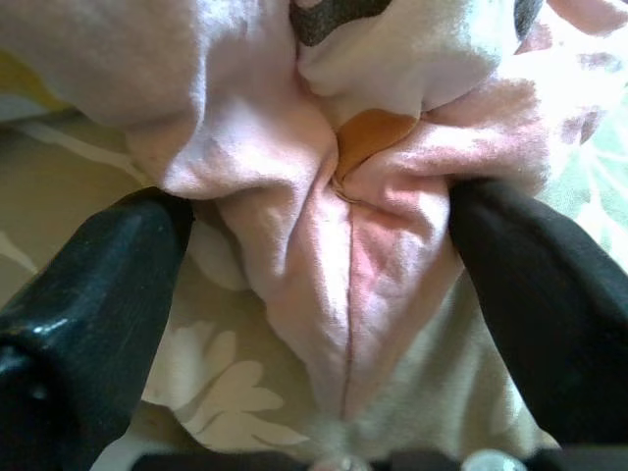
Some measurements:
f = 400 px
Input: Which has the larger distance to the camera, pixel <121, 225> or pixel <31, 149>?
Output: pixel <31, 149>
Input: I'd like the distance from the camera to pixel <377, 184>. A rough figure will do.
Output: 88 millimeters
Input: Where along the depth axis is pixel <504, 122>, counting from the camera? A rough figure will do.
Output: 82 millimeters
